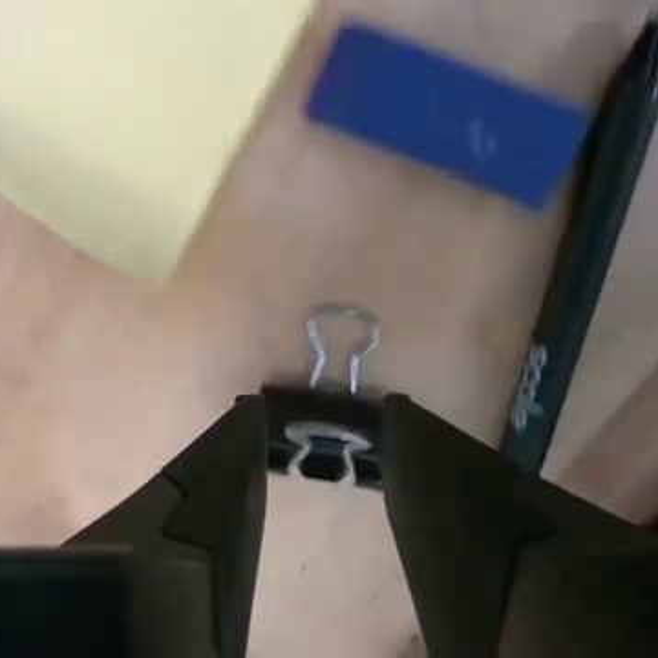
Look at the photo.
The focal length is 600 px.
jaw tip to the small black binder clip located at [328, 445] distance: 2.8 centimetres.
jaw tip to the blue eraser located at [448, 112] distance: 6.2 centimetres.
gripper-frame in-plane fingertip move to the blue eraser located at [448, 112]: 2.1 centimetres to the right, then 5.4 centimetres up.
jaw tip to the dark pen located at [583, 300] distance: 5.8 centimetres.
